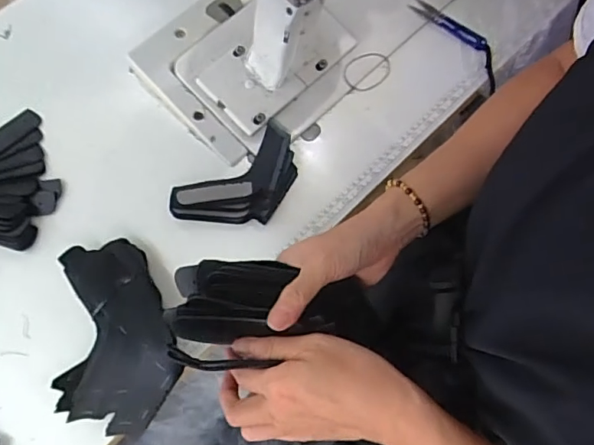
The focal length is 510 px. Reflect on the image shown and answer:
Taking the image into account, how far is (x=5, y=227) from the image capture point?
595mm

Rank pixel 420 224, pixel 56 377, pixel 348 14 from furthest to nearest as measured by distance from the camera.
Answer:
pixel 348 14 > pixel 56 377 > pixel 420 224

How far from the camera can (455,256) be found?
399 mm

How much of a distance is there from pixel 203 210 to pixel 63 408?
26.1 centimetres

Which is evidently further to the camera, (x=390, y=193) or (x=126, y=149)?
(x=126, y=149)

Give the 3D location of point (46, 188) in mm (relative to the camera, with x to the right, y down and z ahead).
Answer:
(-313, -43, 634)

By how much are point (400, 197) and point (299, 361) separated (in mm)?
146

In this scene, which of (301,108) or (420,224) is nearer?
(420,224)

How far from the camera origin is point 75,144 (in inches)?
26.15

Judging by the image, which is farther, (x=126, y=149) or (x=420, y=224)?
(x=126, y=149)

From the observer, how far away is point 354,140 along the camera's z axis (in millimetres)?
666

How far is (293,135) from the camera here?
2.170ft

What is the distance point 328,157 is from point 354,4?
241 mm

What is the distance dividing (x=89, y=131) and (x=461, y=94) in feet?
1.67

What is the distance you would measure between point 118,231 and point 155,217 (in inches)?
1.83

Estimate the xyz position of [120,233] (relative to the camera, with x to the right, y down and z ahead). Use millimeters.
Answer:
(-213, 13, 614)

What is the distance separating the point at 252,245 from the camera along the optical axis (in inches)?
24.42

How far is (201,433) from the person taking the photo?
737mm

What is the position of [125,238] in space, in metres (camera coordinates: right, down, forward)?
(-0.205, 0.020, 0.608)

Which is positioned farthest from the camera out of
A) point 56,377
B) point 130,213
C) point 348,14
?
point 348,14

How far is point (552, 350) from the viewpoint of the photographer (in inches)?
9.45

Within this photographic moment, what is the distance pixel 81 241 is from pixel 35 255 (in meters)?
0.06

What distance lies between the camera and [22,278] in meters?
0.60
